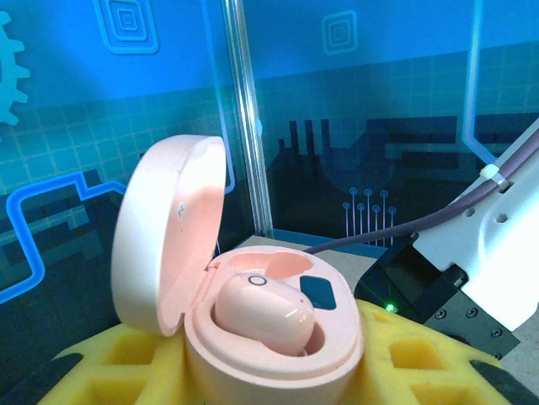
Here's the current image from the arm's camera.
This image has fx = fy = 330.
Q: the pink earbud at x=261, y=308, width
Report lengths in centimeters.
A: 1.3 cm or so.
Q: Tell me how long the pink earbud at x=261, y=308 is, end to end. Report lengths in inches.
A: Maybe 0.9 in.
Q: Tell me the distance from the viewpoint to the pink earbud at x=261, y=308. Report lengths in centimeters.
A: Approximately 6.8 cm.
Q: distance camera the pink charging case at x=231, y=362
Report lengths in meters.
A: 0.063 m or so.
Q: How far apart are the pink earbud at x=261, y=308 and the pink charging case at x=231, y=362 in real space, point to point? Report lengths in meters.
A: Roughly 0.012 m.
